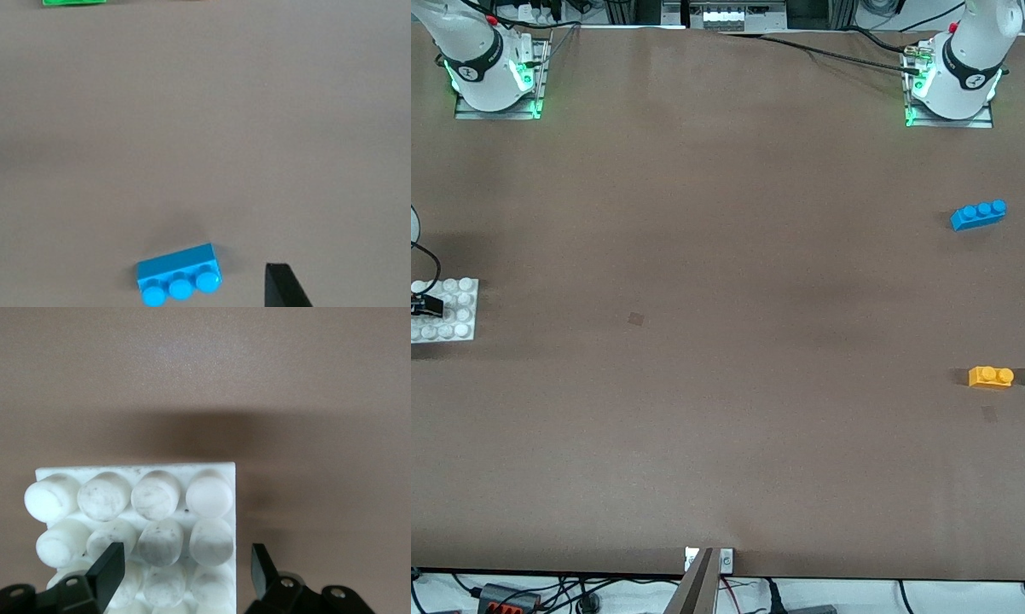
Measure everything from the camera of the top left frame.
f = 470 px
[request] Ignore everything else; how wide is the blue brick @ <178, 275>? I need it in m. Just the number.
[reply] 0.055
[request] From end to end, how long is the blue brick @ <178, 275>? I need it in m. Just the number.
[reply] 0.096
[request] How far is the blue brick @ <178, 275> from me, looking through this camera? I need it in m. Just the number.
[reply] 0.538
